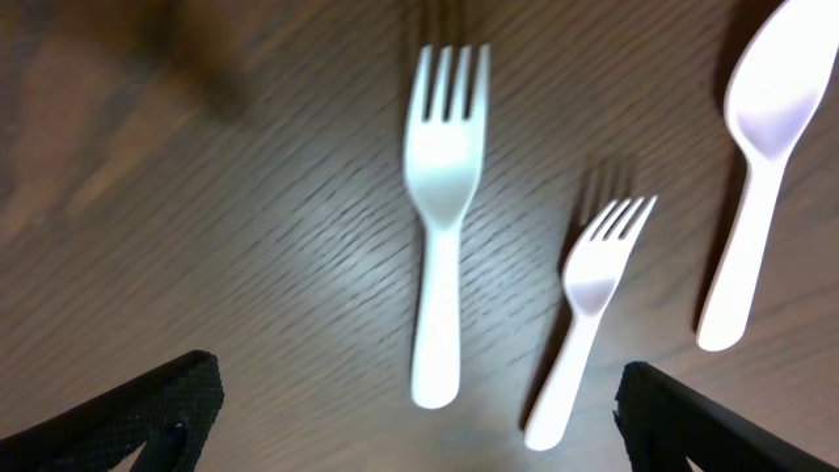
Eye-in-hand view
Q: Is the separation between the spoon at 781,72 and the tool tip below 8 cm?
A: No.
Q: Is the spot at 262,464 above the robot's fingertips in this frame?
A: No.
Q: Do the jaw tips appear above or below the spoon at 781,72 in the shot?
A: Below.
